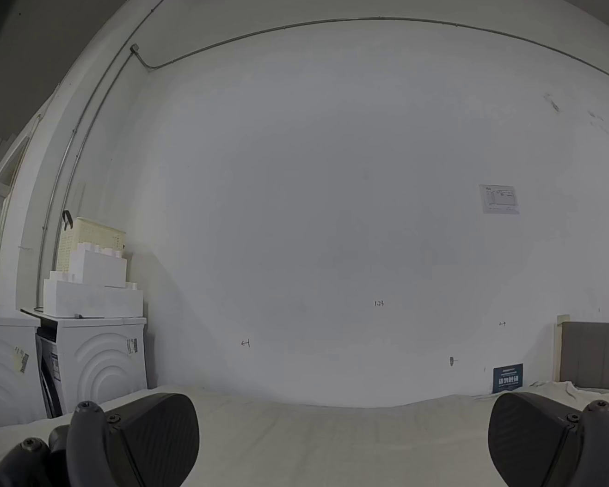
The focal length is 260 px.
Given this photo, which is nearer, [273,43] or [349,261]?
[349,261]

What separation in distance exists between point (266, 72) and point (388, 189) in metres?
1.248

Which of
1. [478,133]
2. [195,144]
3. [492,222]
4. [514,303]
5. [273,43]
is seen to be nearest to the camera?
[514,303]

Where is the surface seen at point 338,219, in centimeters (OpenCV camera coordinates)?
(16.3, -11.6, 125.0)

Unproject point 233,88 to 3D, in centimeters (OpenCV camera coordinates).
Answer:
(-53.9, -110.8, 165.2)

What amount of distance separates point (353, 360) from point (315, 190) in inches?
33.16

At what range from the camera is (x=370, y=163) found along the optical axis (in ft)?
4.212

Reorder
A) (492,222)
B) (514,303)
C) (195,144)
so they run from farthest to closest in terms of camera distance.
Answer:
(195,144) → (492,222) → (514,303)

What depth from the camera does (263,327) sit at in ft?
3.968

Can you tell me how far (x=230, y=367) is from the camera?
1.202 metres

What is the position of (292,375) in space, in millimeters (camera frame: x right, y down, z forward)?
(-71, 613, 1124)

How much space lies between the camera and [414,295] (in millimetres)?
1089

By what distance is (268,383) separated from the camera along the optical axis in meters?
1.138

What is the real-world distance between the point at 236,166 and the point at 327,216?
62.9cm

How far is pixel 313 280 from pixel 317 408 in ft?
1.909

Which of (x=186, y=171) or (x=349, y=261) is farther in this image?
(x=186, y=171)

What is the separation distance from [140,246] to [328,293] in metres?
1.245

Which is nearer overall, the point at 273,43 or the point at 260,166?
the point at 260,166

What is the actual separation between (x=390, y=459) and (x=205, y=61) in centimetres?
279.0

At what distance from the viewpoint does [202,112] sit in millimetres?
1661

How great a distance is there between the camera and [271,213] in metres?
1.337

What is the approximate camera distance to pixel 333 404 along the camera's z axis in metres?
1.046

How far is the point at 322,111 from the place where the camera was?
56.25 inches
